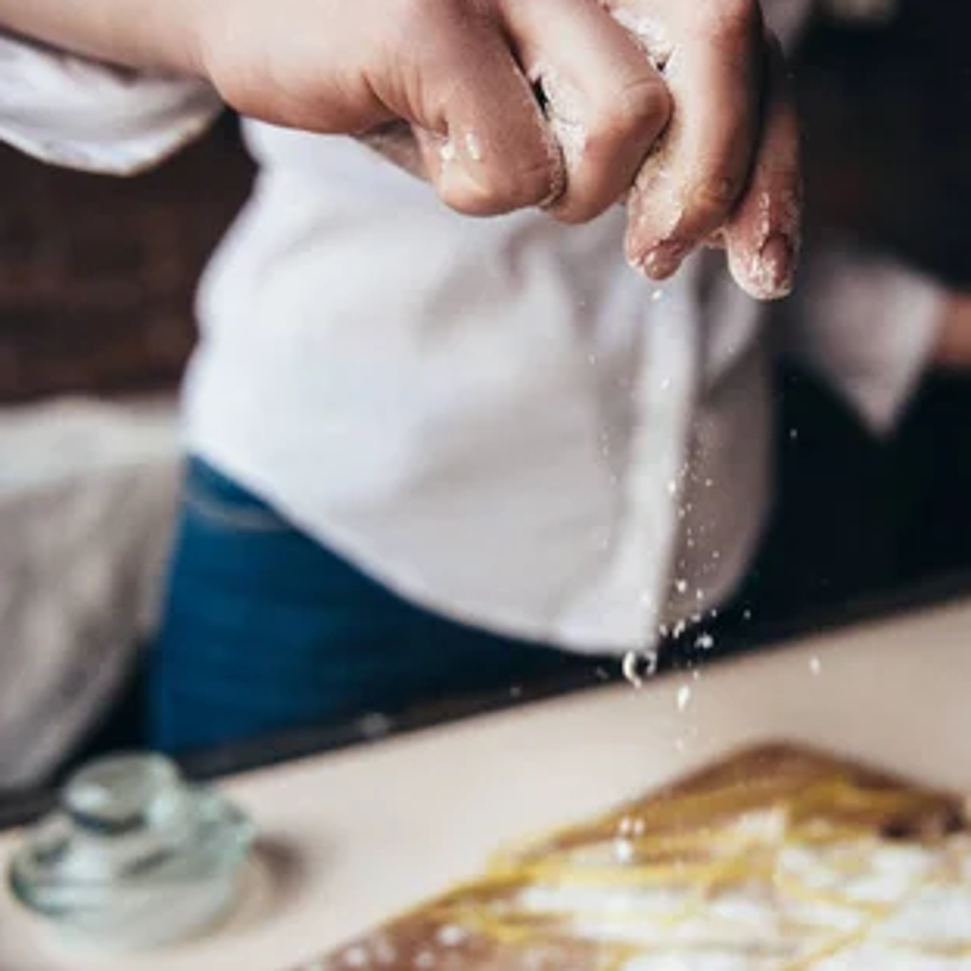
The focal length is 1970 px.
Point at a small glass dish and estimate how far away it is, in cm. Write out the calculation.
Pixel: (132, 857)
Endpoints: (10, 879), (253, 835)
Span in the image = sqrt((253 - 10)**2 + (879 - 835)**2) = 247 px
Actual span ~ 9.5 cm
Distance = focal length * actual span / span in the image = 1970 * 9.5 / 247 = 75.8 cm
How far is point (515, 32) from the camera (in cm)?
59.2
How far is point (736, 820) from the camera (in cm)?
83.3
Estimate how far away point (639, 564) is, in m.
0.962
